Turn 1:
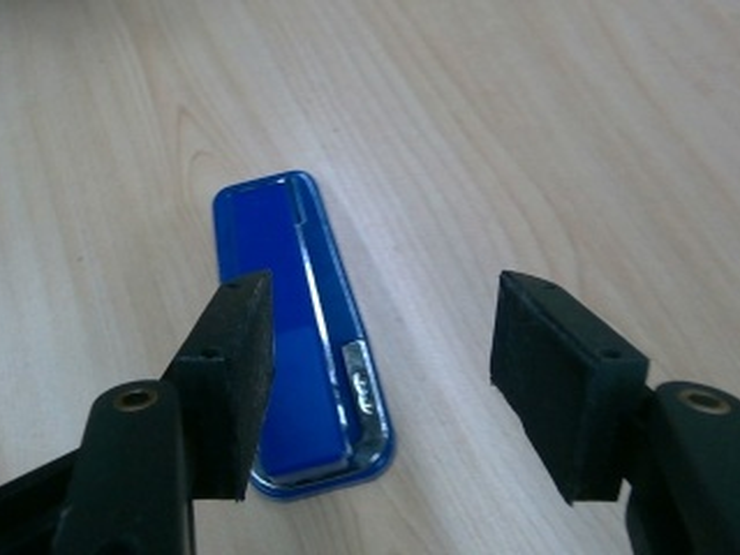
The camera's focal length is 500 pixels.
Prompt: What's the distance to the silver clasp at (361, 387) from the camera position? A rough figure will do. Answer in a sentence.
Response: Relative to the camera, the silver clasp at (361, 387) sits at a depth of 7 inches.

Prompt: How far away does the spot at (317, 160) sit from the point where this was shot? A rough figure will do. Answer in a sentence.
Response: The range from the camera to the spot at (317, 160) is 9 inches.

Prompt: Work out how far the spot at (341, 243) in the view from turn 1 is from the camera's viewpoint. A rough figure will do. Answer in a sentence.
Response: The spot at (341, 243) in the view from turn 1 is at a depth of 9 inches.

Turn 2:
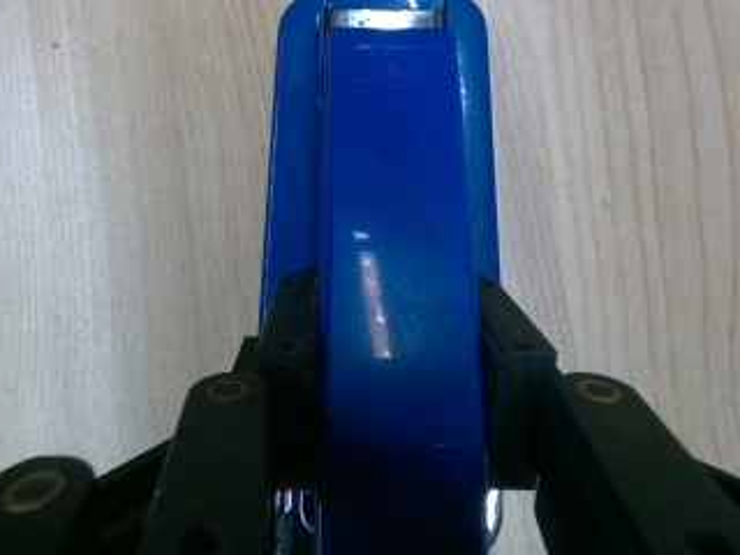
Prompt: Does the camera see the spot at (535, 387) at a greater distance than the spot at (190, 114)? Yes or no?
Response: No.

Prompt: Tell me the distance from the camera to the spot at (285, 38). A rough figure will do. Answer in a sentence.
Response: Measured from the camera, the spot at (285, 38) is 4 inches away.

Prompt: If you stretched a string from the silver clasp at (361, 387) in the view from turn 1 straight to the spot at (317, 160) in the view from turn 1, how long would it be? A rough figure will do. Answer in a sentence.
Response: The 3D distance between the silver clasp at (361, 387) in the view from turn 1 and the spot at (317, 160) in the view from turn 1 comes to 4 inches.

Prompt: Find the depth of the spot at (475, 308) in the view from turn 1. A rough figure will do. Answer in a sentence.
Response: From where the picture was taken, the spot at (475, 308) in the view from turn 1 is about 8 inches away.

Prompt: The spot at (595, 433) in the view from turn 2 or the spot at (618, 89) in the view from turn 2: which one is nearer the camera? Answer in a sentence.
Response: From the camera's viewpoint, the closer of the spot at (595, 433) in the view from turn 2 and the spot at (618, 89) in the view from turn 2 is the spot at (595, 433) in the view from turn 2.

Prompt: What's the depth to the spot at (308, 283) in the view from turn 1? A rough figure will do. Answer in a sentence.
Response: The z-distance from the camera to the spot at (308, 283) in the view from turn 1 is 8 inches.

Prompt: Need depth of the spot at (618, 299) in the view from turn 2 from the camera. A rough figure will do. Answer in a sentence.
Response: The depth at the spot at (618, 299) in the view from turn 2 is 5 inches.

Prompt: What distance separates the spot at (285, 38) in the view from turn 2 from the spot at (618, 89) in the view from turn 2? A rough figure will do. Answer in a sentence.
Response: The Euclidean distance from the spot at (285, 38) in the view from turn 2 to the spot at (618, 89) in the view from turn 2 measures 3 inches.

